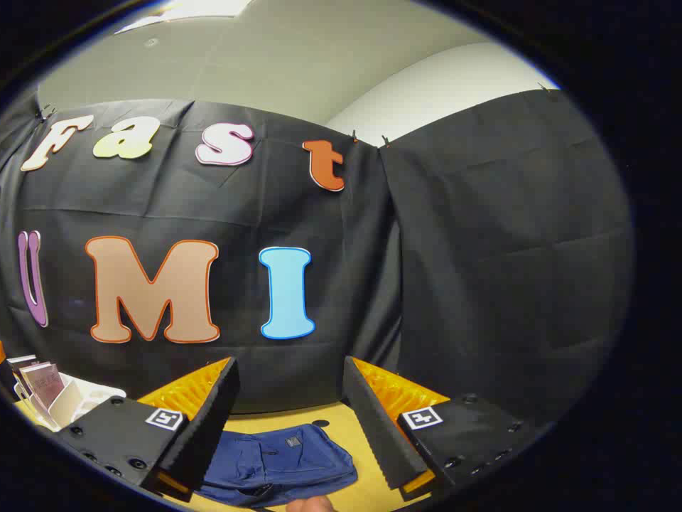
<question>Find the depth of the surface at 288,407. (in millimeters) Number only.</question>
<answer>601</answer>
<question>Could you estimate how far the surface at 127,341 is from the camera? (in millimeters) Number only.</question>
<answer>365</answer>
<question>Is the surface at 366,177 set back farther from the camera than the surface at 201,296?</question>
<answer>Yes</answer>
<question>Give the depth of the surface at 313,242 relative to the camera. (in millimeters) Number only.</question>
<answer>803</answer>
<question>how far away is the surface at 228,107 from the camera in this shot
(in millimeters) Number only.</question>
<answer>717</answer>
<question>Estimate the camera's range to the surface at 165,188. (in millimeters) Number only.</question>
<answer>527</answer>
<question>Can you measure the surface at 127,341 to the surface at 165,188? (in millimeters) Number only.</question>
<answer>518</answer>
<question>How far apart, point to point, are the surface at 313,242 and the surface at 288,407? (in millimeters) Number only.</question>
<answer>654</answer>
